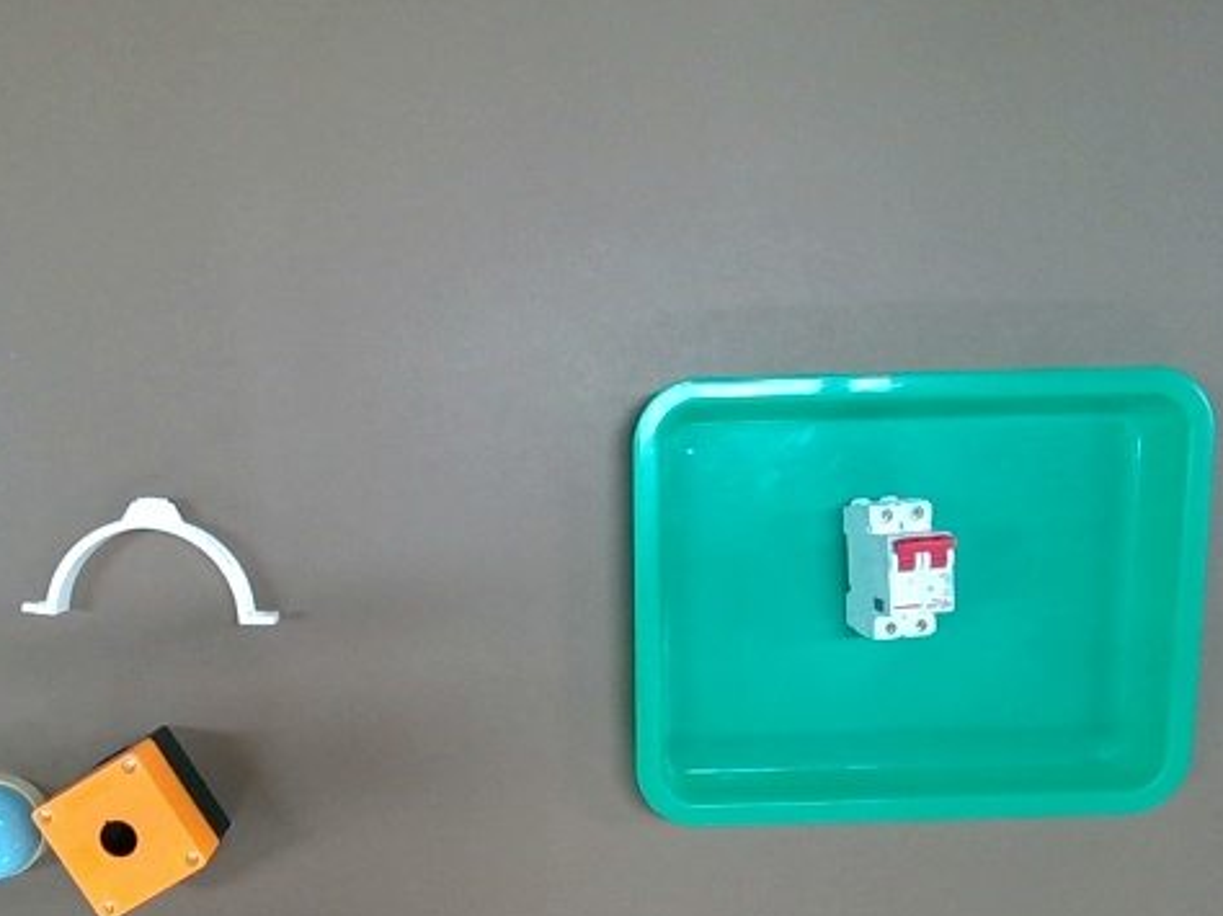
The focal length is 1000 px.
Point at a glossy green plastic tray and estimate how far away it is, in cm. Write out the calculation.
Pixel: (1051, 690)
Edge pixels: (635, 604), (1200, 588)
Apparent span = √((1200 − 635)² + (604 − 588)²) = 565 px
Actual span ≈ 32.6 cm
Distance from the camera = focal length × actual span / apparent span = 1000 × 32.6 / 565 = 57.7 cm
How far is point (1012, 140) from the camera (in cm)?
56.7
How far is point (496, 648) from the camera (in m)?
0.611
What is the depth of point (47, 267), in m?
0.581
